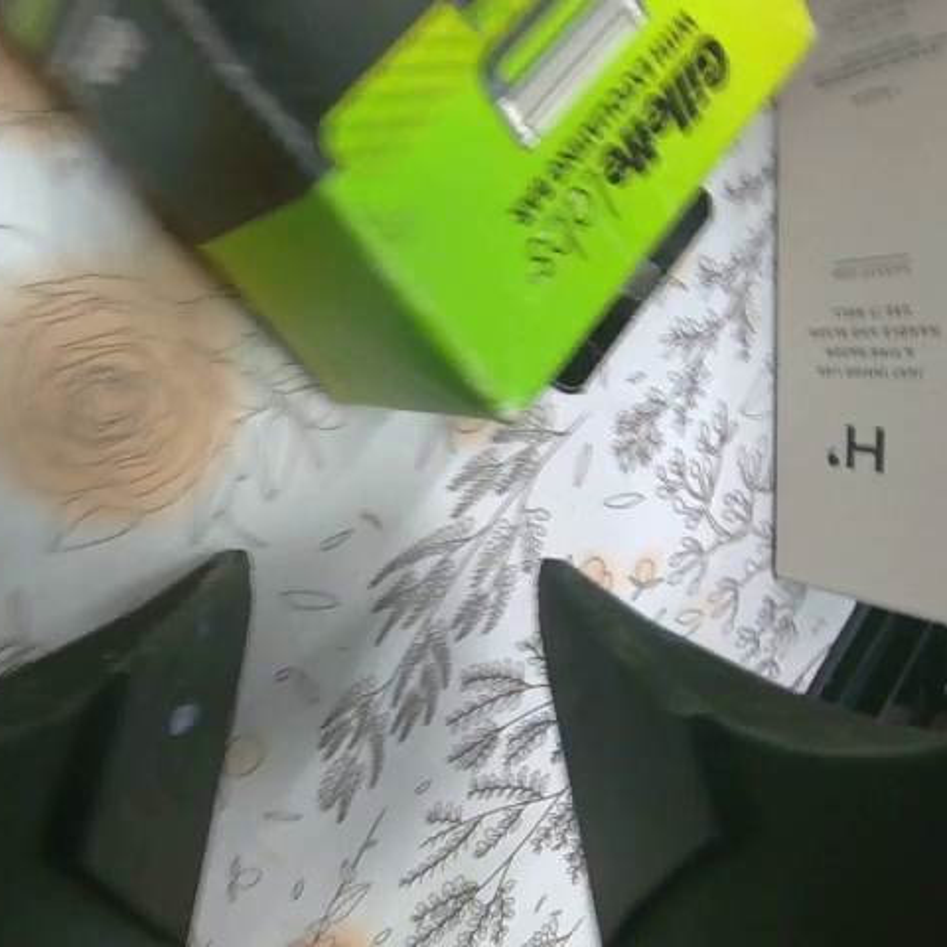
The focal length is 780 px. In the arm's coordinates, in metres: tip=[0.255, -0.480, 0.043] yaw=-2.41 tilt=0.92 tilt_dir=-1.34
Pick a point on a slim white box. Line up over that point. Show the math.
Slim white box: pixel (912, 127)
Where the gripper would land: (345, 557)
Offset right in the image ≈ 0.131 m
Offset up in the image ≈ 0.099 m
Image right, in the arm's axes = (cos(yaw), sin(yaw)) = (cos(-2.41), sin(-2.41)) = (-0.744, -0.668)
Image up, in the arm's axes = (-sin(yaw), cos(yaw)) = (0.668, -0.744)
Move = offset right × image right + offset up × image up = 0.131 × (-0.744, -0.668) + 0.099 × (0.668, -0.744) = (-0.031, -0.161) m
Goal = tip + move = (0.255, -0.480) + (-0.031, -0.161) = (0.224, -0.641) m
Distance to move = √((-0.031)² + (-0.161)²) = 0.164 m
Lined up before the move (within 0.02 m)? 0.164 ≥ 0.02, so no
